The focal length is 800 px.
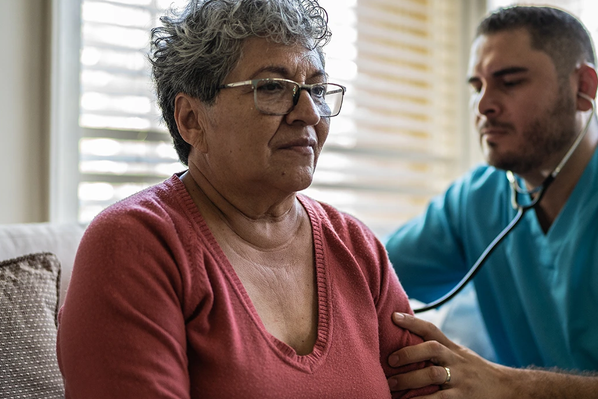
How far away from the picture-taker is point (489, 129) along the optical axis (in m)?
1.65

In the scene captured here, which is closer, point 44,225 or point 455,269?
point 44,225

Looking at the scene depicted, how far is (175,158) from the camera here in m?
1.91

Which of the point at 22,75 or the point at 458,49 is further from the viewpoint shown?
the point at 458,49

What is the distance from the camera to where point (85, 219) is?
5.77 feet

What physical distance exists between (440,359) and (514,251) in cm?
52

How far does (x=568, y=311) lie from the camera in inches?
60.1

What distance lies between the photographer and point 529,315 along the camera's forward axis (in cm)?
161

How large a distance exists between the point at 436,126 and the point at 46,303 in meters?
1.66

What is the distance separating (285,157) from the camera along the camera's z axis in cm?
110

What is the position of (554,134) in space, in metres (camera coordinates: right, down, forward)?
(0.53, -0.13, 1.61)

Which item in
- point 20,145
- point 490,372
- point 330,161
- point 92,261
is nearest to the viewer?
point 92,261

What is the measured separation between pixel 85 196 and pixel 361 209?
2.90ft

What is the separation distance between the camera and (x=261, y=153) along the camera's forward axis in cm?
109

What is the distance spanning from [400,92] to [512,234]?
946 mm

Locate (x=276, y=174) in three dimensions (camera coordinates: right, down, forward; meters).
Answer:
(-0.03, -0.03, 1.09)

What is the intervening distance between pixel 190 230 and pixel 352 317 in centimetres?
27

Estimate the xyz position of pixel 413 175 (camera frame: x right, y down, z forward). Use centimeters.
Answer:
(37, -8, 254)

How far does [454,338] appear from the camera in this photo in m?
1.75

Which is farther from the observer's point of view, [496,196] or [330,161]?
[330,161]

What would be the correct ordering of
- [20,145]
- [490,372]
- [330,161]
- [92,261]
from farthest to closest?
[330,161]
[20,145]
[490,372]
[92,261]

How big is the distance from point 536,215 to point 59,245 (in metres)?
0.94

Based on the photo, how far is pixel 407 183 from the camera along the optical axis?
2.50m
